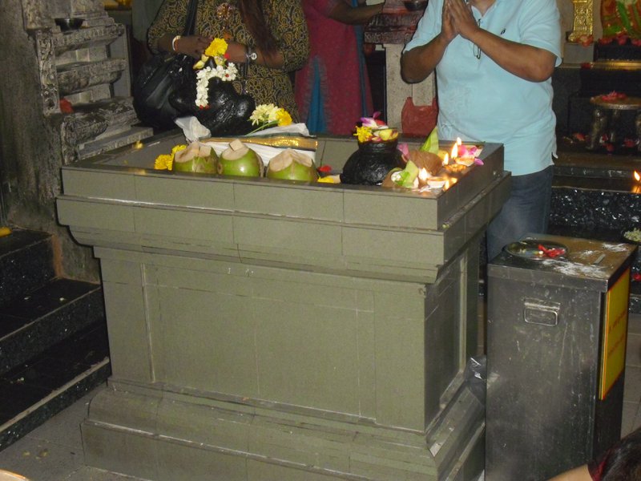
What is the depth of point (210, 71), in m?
2.951
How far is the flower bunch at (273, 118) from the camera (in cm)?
299.8
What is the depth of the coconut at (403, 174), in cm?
257.7
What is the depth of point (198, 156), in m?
2.784
